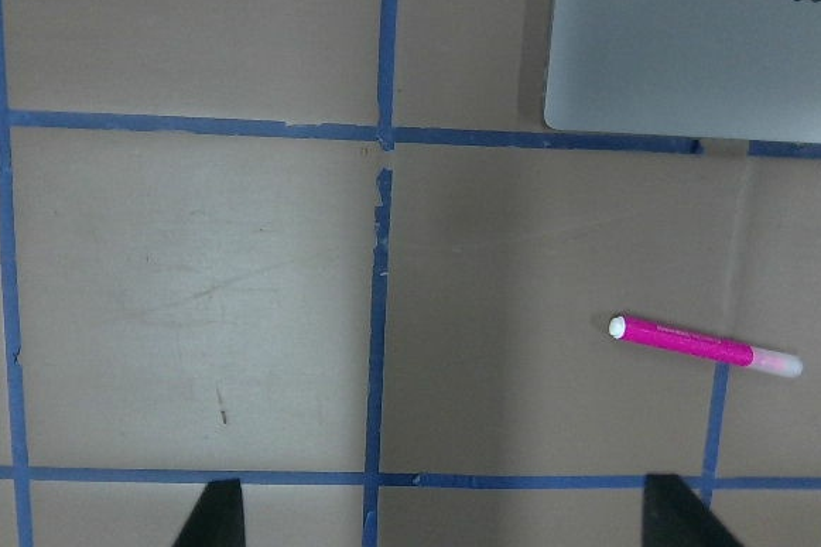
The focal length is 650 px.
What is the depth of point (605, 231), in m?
0.43
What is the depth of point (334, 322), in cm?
43.8
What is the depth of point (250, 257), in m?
0.43
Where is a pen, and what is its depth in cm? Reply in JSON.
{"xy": [705, 345], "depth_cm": 44.1}
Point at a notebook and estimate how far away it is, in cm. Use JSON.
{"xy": [695, 28], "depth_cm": 40.2}
